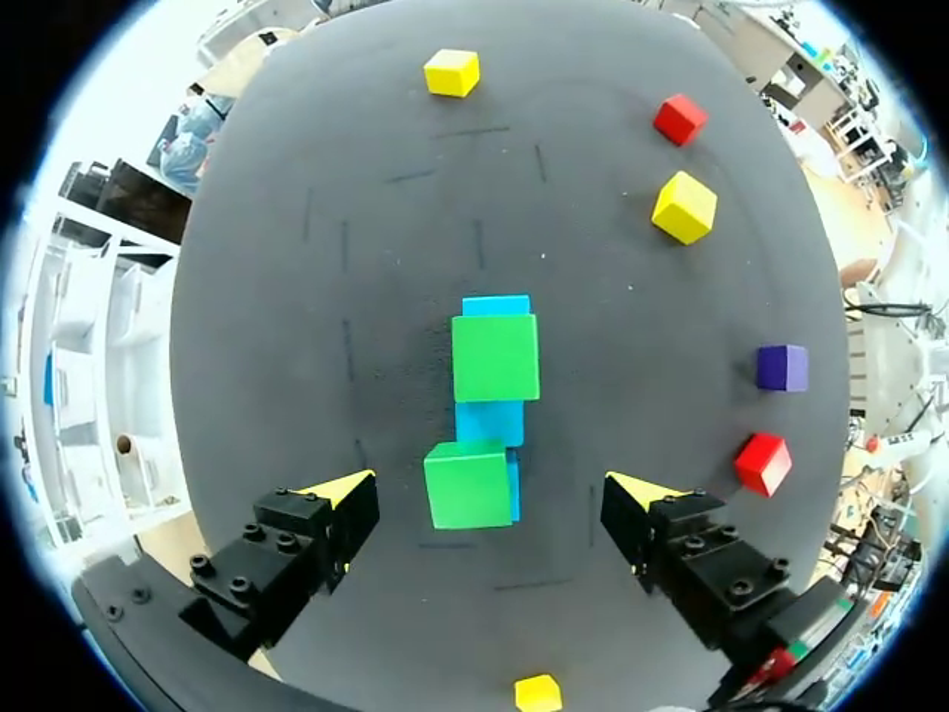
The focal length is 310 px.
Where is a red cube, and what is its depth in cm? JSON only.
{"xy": [670, 122], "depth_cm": 15.3}
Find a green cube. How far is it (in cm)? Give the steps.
Location: (496, 362)
Edge pixels: (452, 360), (537, 356)
Span in pixels = √((537 − 452)² + (360 − 356)²) = 85 px
Real span ≈ 3.0 cm
Depth = focal length × real span ÷ span in pixels = 310 × 3.0 ÷ 85 = 10.9 cm
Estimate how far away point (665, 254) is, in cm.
16.6
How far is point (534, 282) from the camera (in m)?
0.17
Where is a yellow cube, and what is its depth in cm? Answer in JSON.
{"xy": [684, 214], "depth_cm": 14.1}
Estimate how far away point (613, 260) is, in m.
0.17
